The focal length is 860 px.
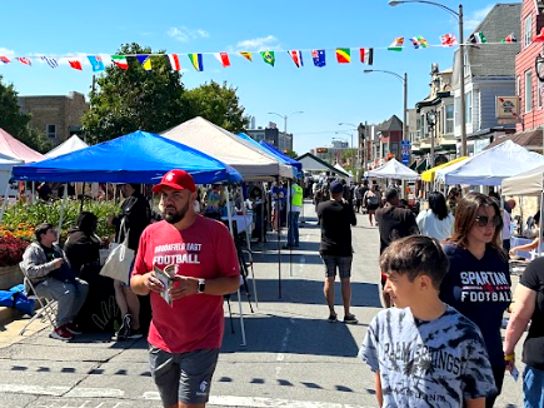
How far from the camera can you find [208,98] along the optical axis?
6298 cm

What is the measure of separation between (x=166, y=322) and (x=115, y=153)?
6659 millimetres

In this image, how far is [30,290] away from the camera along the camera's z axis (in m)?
11.6

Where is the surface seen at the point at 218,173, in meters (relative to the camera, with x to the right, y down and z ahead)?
(-0.69, -0.40, 10.94)

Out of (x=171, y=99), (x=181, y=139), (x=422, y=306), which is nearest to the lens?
(x=422, y=306)

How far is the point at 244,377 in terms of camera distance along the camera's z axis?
822cm

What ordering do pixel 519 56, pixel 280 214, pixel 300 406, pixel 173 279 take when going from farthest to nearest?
pixel 519 56, pixel 280 214, pixel 300 406, pixel 173 279

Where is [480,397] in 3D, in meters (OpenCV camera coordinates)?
(0.77, 0.71, 3.28)

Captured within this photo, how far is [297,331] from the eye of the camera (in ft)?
35.4

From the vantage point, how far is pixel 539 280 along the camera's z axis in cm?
448

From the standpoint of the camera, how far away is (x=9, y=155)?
20394 millimetres

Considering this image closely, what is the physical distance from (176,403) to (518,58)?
34.9 m

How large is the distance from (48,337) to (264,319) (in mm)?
2920

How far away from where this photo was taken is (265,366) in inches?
344

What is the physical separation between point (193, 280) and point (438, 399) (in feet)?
5.37

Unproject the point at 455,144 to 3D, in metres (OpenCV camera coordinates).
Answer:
(10.69, -3.50, 50.22)

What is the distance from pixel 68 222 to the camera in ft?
58.9

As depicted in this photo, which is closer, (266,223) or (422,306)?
(422,306)

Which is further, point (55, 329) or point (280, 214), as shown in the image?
point (280, 214)

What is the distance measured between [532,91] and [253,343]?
2674 cm

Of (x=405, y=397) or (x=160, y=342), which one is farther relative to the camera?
(x=160, y=342)

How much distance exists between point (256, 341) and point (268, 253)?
12.7m

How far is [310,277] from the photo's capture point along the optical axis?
1724cm
